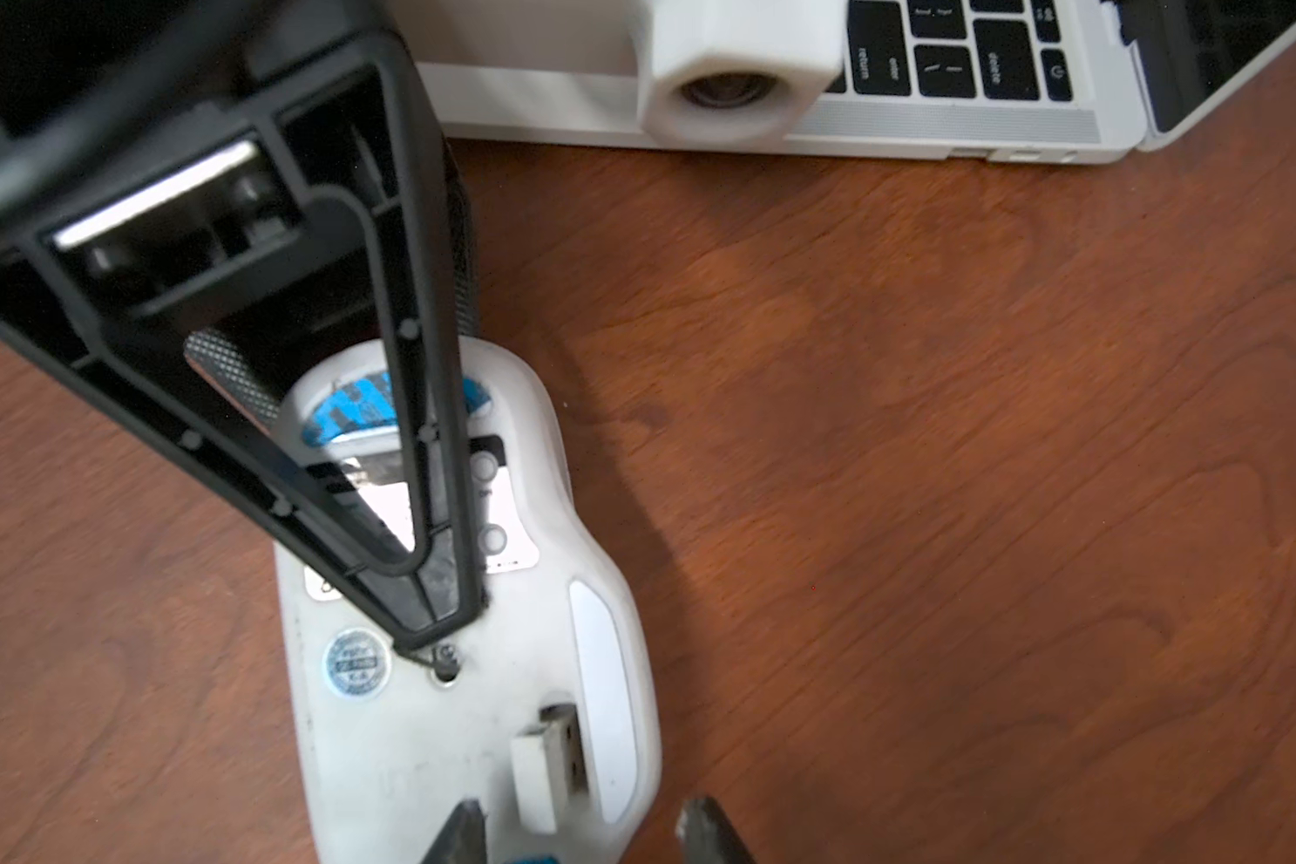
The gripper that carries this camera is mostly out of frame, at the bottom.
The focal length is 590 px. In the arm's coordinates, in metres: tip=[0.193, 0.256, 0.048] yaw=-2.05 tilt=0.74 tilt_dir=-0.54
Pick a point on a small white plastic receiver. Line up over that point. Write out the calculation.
Small white plastic receiver: at (536, 735)
Spot straight below the gripper: (597, 829)
Gap right in the image ≈ -0.010 m
Gap up in the image ≈ 0.015 m
Image right, in the arm's axes = (cos(yaw), sin(yaw)) = (cos(-2.05), sin(-2.05)) = (-0.461, -0.887)
Image up, in the arm's axes = (-sin(yaw), cos(yaw)) = (0.887, -0.461)
Move = gap right * image right + gap up * image up = -0.010 * (-0.461, -0.887) + 0.015 * (0.887, -0.461) = (0.018, 0.002) m
Target = tip + move = (0.193, 0.256) + (0.018, 0.002) = (0.211, 0.258) m
Distance to move = sqrt(0.018^2 + 0.002^2) = 0.018 m
Lined up before moving (within 0.02 m)? 0.018 < 0.02, so yes
